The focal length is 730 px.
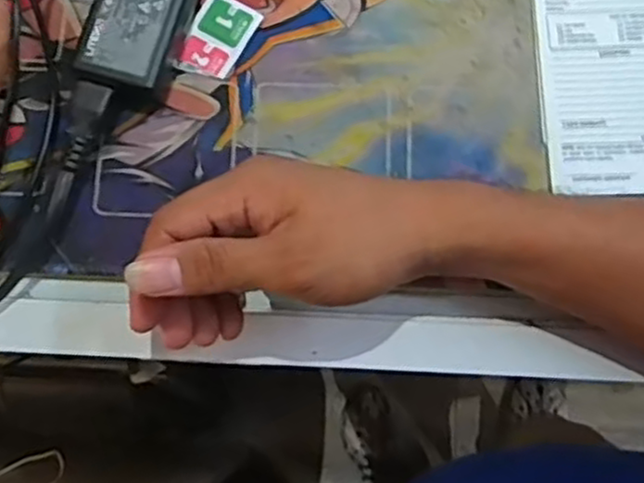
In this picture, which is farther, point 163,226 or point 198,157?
point 198,157

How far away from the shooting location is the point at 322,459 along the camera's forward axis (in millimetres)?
1402

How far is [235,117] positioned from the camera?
395 mm

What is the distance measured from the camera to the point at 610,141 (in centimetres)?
38.9

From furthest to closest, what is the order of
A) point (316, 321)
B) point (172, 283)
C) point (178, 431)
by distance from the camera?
point (178, 431) > point (316, 321) > point (172, 283)

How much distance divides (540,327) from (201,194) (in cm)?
18.9

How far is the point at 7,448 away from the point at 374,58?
91.2 cm

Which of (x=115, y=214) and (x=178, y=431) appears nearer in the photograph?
(x=115, y=214)

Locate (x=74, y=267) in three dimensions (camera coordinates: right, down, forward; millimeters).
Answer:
(-130, 13, 386)

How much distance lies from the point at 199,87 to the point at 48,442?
837 mm

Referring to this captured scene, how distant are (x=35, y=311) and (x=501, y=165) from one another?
260mm

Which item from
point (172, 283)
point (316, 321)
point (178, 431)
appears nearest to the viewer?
point (172, 283)

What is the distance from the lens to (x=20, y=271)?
38.5cm

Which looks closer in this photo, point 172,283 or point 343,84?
point 172,283

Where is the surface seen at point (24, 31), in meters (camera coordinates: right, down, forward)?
(-0.168, -0.118, 0.400)

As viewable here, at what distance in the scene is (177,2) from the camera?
14.94 inches

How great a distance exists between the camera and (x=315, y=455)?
1412 mm

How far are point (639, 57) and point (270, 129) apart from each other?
209 mm

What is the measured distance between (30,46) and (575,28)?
30.8 centimetres

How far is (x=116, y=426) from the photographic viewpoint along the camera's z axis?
1.075 meters

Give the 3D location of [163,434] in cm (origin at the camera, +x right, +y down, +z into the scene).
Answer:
(-23.3, 27.9, 110.0)

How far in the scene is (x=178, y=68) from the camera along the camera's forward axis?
0.398 m

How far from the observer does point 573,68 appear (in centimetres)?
39.4
